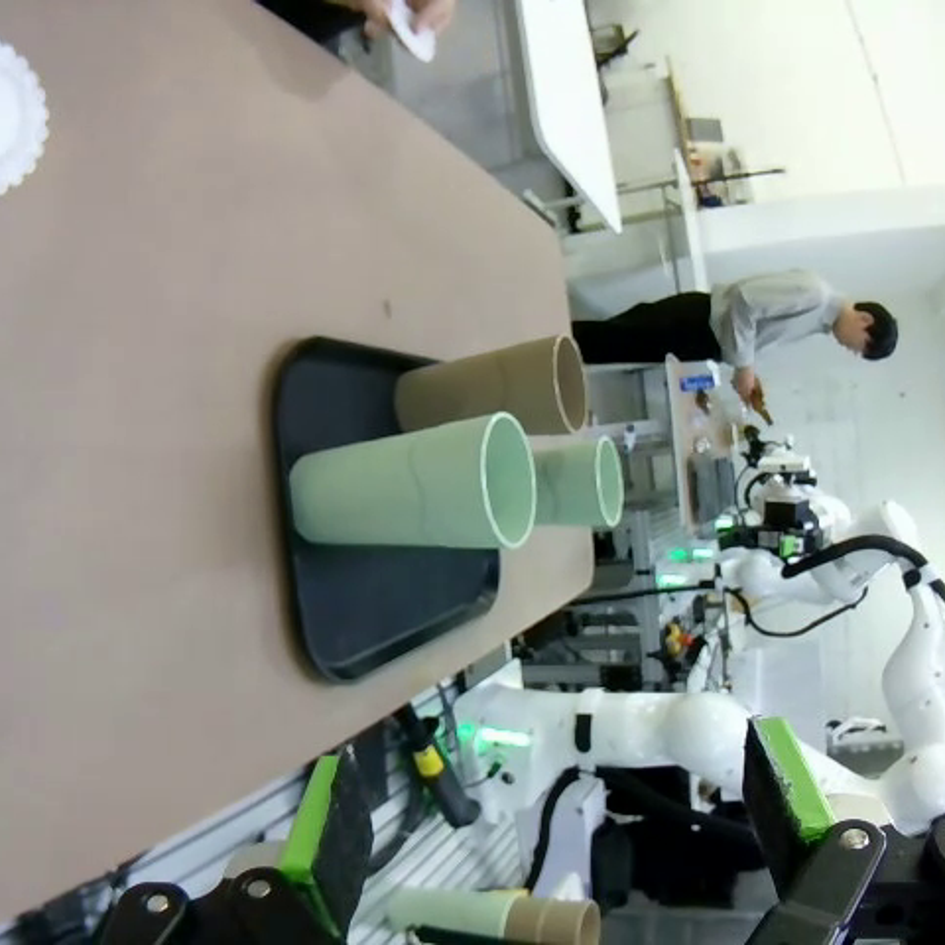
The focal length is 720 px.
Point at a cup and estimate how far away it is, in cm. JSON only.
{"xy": [532, 382], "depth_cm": 57.3}
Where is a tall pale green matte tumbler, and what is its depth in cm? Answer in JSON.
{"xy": [453, 483], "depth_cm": 42.9}
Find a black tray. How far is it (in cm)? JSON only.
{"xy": [367, 605], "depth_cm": 56.7}
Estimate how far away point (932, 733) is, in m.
0.81
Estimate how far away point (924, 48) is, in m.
3.87
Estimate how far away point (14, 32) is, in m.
0.27
